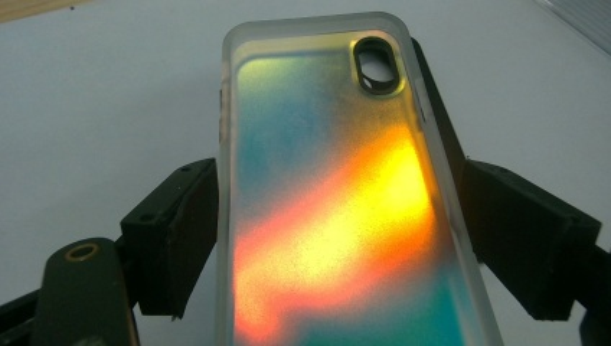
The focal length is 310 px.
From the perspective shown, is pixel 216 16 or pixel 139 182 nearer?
pixel 139 182

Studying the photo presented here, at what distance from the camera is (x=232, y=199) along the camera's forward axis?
0.310 feet

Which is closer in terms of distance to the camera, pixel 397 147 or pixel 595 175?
pixel 397 147

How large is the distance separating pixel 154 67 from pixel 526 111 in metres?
0.262

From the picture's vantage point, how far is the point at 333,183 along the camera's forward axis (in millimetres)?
95

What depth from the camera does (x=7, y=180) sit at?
151 mm

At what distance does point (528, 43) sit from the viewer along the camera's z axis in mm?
267

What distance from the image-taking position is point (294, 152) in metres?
0.099

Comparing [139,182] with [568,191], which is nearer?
[139,182]

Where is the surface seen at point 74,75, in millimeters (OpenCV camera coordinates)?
(-135, -57, 181)

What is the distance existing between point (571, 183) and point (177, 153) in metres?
0.252

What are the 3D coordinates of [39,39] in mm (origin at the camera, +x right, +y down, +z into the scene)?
(-160, -81, 187)

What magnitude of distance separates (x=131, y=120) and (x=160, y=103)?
0.019 metres

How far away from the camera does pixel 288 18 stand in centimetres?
23.2

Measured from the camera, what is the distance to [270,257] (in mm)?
89

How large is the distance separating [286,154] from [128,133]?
0.118 metres

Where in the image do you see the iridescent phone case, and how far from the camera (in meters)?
(339, 209), 0.093 meters

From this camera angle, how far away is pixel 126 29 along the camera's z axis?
0.662 feet
